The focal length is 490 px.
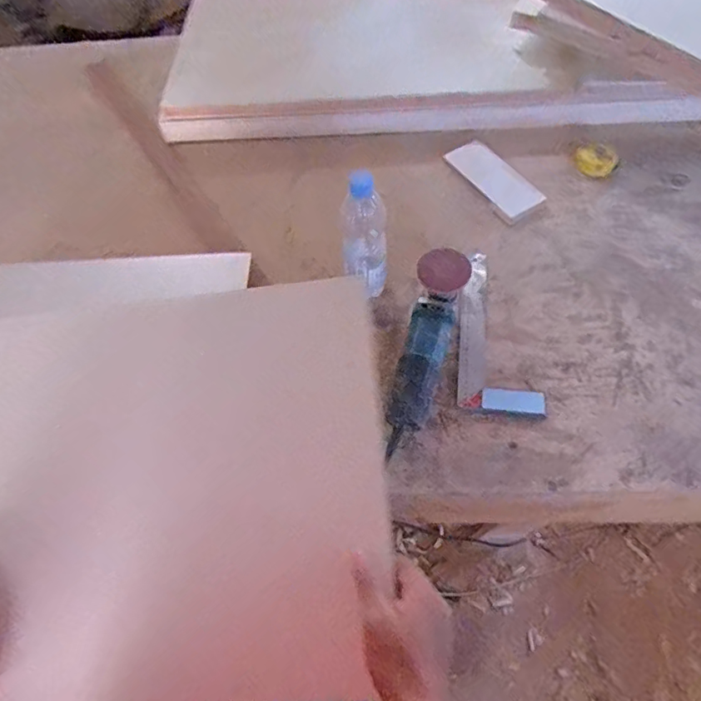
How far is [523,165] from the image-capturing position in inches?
37.83

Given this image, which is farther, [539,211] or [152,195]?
[152,195]

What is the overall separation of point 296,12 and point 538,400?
3.088 feet

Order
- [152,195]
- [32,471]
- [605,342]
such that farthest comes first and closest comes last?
[152,195] → [605,342] → [32,471]

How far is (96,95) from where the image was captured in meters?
1.05

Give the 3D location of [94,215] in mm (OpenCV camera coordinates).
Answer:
(-640, -338, 1222)

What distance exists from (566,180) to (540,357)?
0.40 metres

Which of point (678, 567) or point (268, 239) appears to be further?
point (678, 567)

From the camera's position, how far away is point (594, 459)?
0.68 m

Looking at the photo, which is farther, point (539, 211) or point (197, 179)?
point (197, 179)

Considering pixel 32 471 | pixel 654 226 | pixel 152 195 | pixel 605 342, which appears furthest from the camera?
pixel 152 195

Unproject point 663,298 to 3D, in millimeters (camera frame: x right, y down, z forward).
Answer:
(514, -86, 803)

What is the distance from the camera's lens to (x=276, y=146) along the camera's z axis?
1.03 m

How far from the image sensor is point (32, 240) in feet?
3.73

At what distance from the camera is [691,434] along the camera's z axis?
699 mm

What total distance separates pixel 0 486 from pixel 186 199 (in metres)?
0.65

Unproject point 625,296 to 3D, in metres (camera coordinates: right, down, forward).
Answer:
(0.457, -0.089, 0.812)

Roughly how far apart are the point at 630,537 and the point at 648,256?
35.44 inches

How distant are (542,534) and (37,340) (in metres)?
1.28

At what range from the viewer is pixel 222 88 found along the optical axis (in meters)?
1.03

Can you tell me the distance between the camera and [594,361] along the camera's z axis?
0.75 metres

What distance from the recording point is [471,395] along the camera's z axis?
28.81 inches

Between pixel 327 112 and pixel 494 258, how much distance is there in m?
0.48
